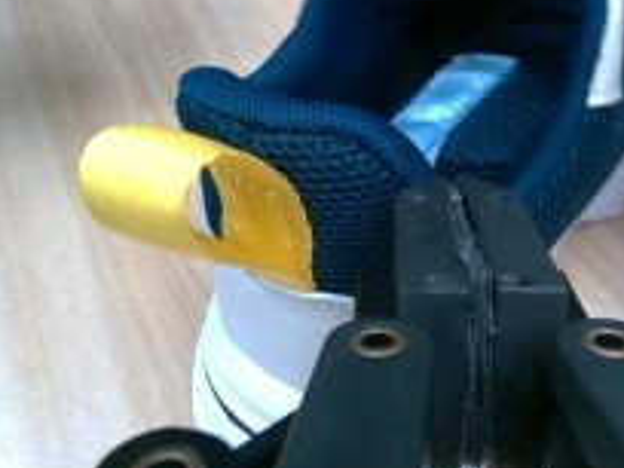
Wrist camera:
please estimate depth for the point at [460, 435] Roughly 8 centimeters.
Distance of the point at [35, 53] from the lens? Roughly 29 centimeters.
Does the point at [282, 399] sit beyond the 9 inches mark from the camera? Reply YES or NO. NO.
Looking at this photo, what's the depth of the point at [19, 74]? Roughly 28 centimeters.
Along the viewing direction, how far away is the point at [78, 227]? Roughly 23 centimeters.
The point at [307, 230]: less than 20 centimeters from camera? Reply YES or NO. YES.
